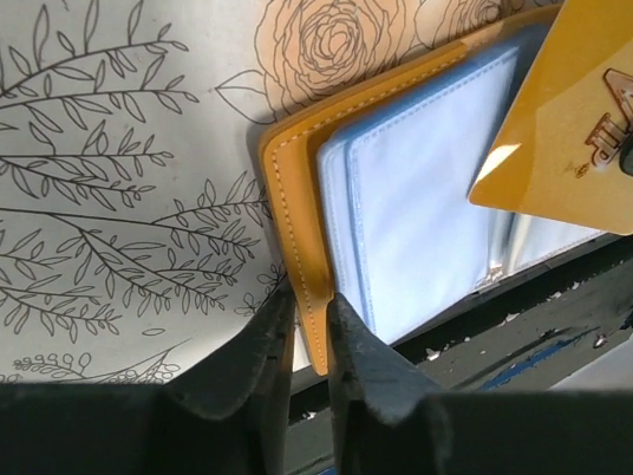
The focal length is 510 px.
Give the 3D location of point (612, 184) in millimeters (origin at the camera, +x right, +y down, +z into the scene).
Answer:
(84, -15, 144)

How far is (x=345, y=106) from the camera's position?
115 mm

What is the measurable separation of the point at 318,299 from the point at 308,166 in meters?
0.047

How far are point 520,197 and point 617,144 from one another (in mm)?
29

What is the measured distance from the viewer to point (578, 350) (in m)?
0.341

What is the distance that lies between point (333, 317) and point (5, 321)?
0.235 feet

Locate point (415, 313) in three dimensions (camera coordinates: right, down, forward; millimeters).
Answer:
(34, 27, 178)

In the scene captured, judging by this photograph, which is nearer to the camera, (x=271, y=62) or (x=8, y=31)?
(x=8, y=31)

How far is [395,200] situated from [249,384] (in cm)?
7.2

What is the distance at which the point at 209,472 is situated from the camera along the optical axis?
53 mm

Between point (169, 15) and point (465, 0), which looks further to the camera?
point (465, 0)

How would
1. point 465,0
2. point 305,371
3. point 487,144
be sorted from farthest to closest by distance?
point 305,371 > point 487,144 > point 465,0

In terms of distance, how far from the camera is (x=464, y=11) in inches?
4.75

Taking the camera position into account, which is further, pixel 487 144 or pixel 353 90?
pixel 487 144

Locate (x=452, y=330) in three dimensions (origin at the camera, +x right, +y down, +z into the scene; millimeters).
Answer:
(63, 43, 236)

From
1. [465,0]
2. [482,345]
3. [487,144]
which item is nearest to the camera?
[465,0]

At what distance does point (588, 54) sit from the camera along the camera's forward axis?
119mm

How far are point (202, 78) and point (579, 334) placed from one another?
31.2 centimetres

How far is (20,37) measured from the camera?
7.8 cm

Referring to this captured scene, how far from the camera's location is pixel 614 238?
0.284 meters

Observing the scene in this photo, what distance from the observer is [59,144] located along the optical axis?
0.090m

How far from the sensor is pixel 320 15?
0.102 metres

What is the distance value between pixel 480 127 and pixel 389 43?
39 millimetres
